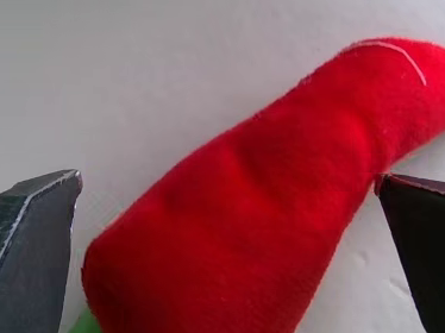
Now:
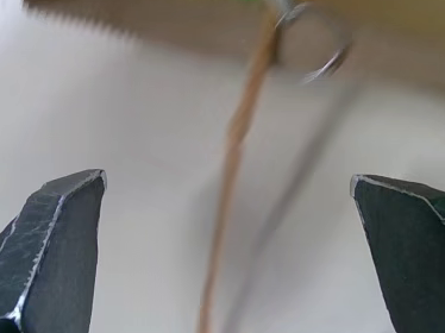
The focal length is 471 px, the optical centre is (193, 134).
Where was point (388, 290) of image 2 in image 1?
on the gripper
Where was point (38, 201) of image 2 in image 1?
on the gripper
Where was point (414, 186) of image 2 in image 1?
on the gripper
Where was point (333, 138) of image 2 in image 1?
out of view
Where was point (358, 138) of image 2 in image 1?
out of view
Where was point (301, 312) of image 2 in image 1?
out of view
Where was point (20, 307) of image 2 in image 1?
on the gripper
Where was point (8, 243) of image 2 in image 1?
on the gripper
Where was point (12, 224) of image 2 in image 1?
on the gripper
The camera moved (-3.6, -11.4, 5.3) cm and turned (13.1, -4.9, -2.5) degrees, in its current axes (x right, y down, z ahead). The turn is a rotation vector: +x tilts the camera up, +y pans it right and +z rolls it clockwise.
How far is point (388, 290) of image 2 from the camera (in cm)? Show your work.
In image 1: it moves with the camera, so can't triangulate
Depth by eye ≈ 8.8 cm
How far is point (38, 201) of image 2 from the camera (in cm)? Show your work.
In image 1: it moves with the camera, so can't triangulate
Depth by eye ≈ 7.5 cm
